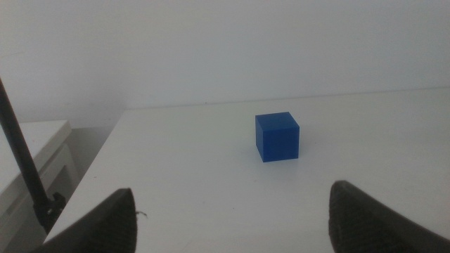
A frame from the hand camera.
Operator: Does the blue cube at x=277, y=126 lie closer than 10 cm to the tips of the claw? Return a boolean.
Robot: false
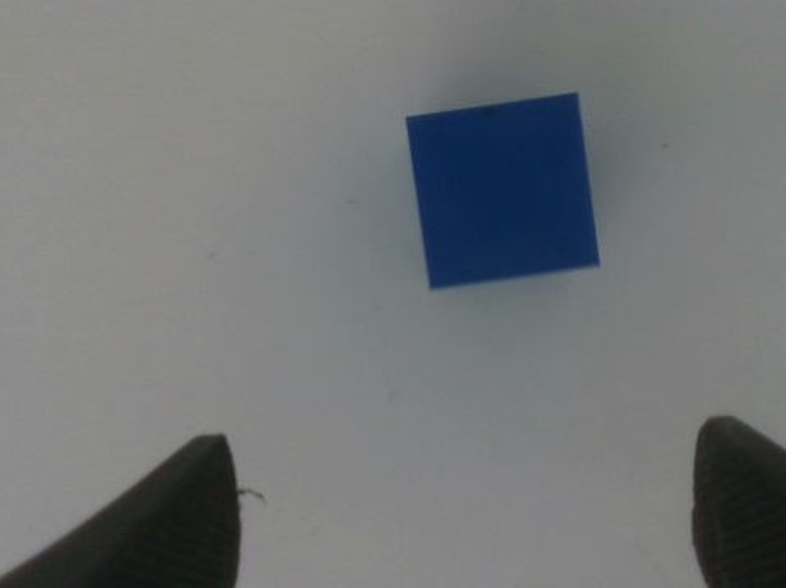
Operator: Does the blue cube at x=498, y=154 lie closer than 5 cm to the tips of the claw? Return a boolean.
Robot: false
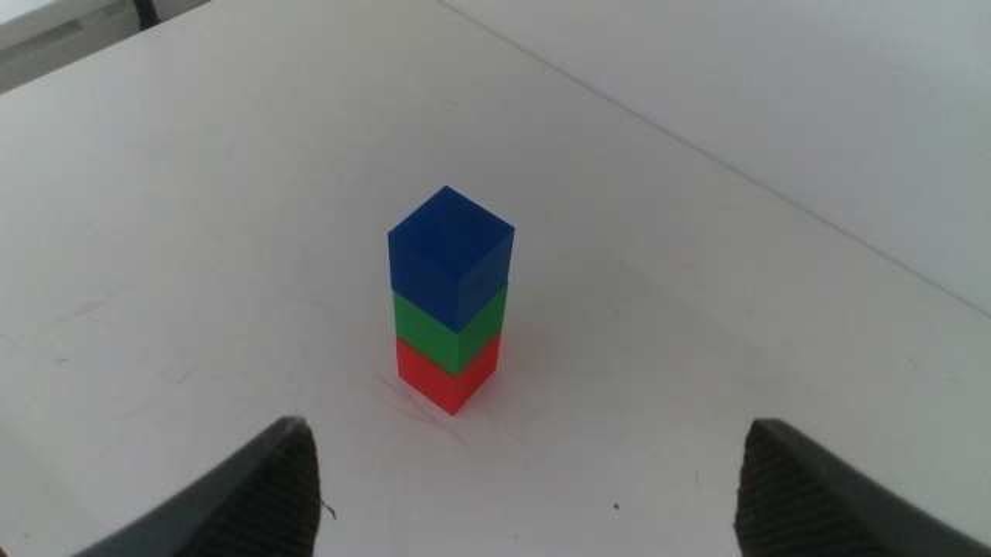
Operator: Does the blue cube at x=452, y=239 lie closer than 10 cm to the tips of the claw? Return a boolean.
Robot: false
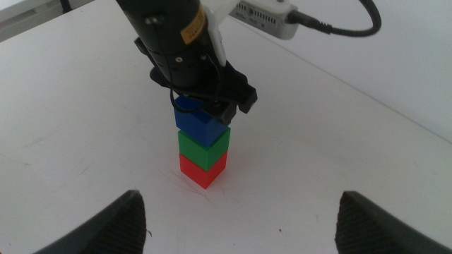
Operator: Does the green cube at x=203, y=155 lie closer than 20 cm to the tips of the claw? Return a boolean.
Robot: false
